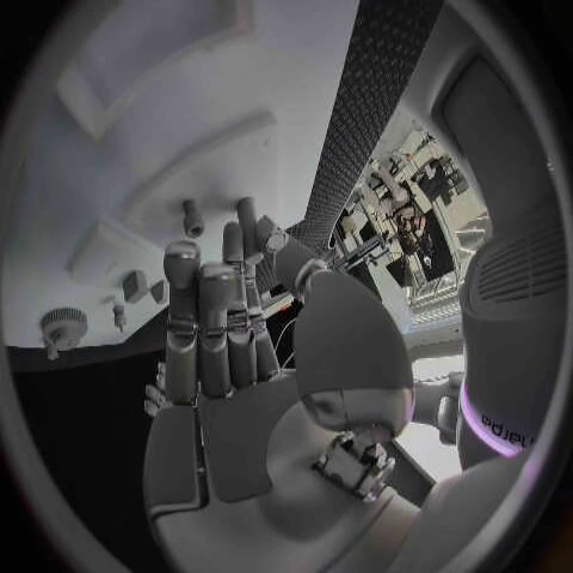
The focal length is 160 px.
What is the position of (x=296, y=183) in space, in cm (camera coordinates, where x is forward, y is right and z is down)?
(15.6, 1.5, -8.6)

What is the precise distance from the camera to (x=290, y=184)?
0.500 feet

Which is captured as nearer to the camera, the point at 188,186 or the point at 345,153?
the point at 188,186

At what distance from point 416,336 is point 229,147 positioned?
425.5cm

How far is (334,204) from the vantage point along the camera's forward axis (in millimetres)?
268

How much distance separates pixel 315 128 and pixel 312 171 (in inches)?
1.92

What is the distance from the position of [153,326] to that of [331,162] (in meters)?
0.367

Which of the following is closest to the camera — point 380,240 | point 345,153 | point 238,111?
point 238,111

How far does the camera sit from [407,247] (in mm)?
2058

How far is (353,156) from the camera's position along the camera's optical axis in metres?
0.165

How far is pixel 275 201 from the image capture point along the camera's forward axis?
6.36 inches

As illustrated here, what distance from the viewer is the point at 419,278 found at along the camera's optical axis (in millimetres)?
2699

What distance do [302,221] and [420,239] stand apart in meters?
2.813

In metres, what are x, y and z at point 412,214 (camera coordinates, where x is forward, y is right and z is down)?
(1.863, 1.957, -0.861)

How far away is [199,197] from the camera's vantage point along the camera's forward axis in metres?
0.100

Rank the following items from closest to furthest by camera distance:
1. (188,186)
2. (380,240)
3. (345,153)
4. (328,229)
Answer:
(188,186), (345,153), (328,229), (380,240)

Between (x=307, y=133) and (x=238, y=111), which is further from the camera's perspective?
(x=307, y=133)

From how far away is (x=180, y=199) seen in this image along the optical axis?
0.091m

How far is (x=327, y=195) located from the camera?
223 millimetres

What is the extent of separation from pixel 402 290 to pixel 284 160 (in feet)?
13.226

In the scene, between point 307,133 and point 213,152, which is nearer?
point 213,152

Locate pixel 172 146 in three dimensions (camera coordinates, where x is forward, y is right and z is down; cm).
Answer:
(6.2, -5.9, -6.0)

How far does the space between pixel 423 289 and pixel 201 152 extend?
13.054 ft
